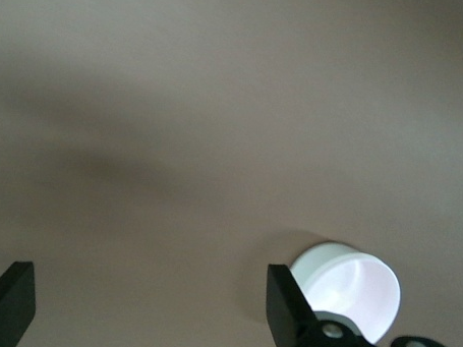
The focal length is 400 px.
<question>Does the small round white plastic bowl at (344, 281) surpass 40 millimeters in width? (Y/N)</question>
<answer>Y</answer>
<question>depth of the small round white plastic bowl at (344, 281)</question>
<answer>428 millimeters</answer>
